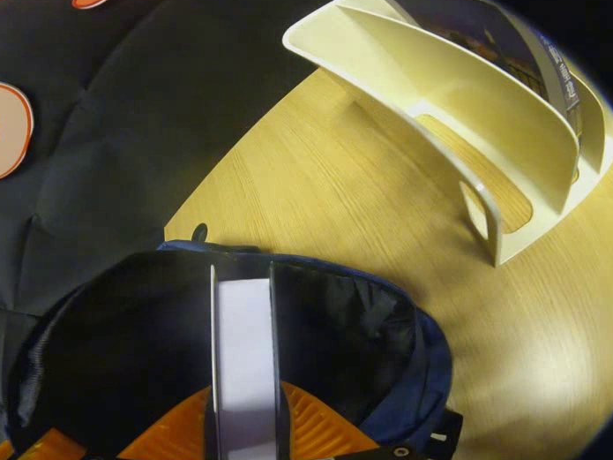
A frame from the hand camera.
The distance between the lens and the white-edged book near (247, 359) is 0.114m.
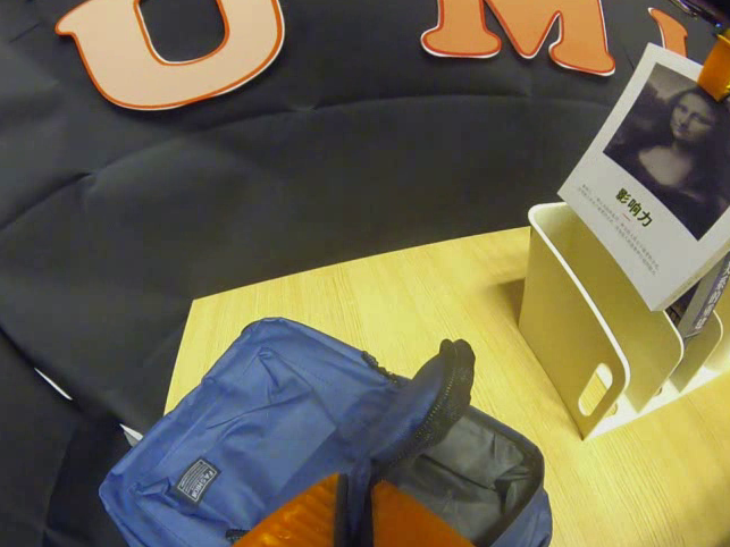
The distance between the lens and the spot at pixel (389, 333) is 0.513m.
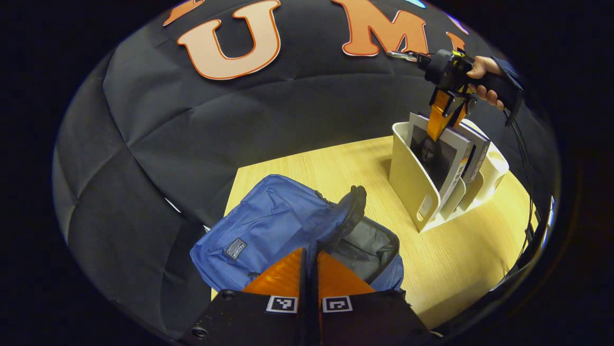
The distance between the lens and the blue schoolbag near (267, 229) is 0.307m.
